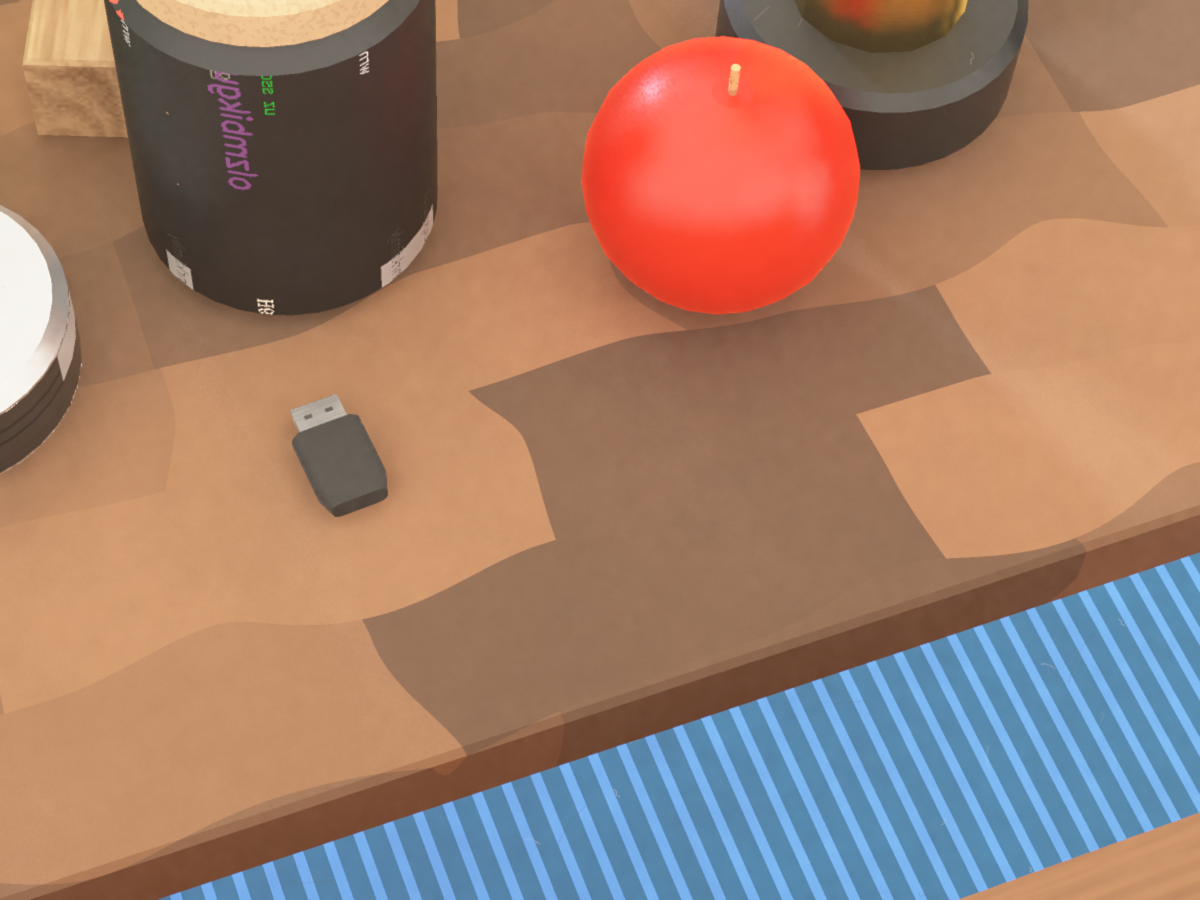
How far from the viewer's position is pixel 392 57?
638 millimetres

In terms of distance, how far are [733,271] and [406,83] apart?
103 millimetres

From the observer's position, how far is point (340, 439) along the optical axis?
0.68m

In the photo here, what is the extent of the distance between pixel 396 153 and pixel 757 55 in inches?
4.11

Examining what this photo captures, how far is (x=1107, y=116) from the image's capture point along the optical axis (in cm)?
77.1

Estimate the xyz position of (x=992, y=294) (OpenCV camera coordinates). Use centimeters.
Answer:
(11.7, -4.6, 73.1)

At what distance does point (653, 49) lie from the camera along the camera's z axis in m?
0.78

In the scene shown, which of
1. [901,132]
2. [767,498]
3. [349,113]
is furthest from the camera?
[901,132]

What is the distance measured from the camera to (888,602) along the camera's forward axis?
67.4cm

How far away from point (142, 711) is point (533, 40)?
0.842 feet

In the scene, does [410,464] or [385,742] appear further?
[410,464]

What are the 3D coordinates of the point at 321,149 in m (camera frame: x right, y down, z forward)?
(-0.073, -0.079, 0.649)

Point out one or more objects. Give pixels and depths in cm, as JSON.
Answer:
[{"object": "cube", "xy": [72, 70], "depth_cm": 72.0}]

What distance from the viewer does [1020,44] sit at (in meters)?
0.74

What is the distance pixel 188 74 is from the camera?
0.62m

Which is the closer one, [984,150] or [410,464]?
[410,464]

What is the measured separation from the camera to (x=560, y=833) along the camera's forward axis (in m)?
1.58

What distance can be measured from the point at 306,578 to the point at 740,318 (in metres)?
0.15
